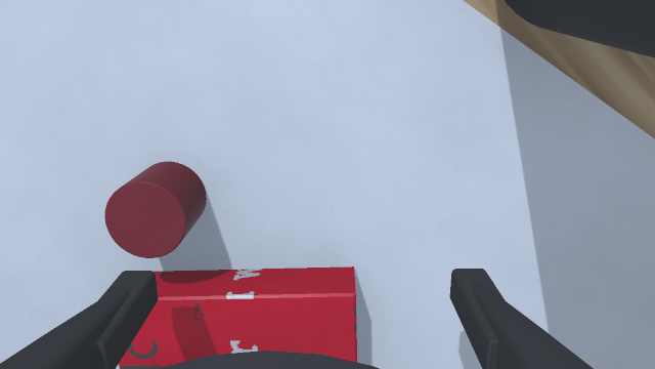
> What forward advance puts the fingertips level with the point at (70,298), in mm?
That'd be 40 millimeters.
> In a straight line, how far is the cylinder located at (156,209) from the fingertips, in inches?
Estimated at 1.9 inches.
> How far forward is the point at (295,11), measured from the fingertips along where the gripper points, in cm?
Something like 3.9 centimeters.
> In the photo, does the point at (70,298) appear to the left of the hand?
Yes
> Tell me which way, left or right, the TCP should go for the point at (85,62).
Left, that's it.
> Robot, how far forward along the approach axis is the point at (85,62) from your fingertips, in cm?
Around 4.1 centimeters forward.
